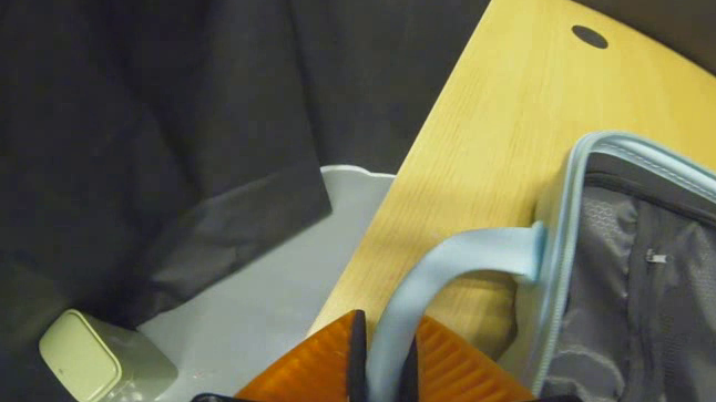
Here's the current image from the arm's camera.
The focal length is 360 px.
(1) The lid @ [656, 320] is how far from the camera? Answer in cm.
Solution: 14.1 cm
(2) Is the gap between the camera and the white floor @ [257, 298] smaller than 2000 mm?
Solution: Yep
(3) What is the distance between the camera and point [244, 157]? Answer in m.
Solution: 0.697 m
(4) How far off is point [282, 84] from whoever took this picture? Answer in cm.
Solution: 61.4 cm
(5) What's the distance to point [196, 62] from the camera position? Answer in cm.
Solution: 46.9 cm
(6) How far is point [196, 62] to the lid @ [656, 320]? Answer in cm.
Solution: 62.5 cm
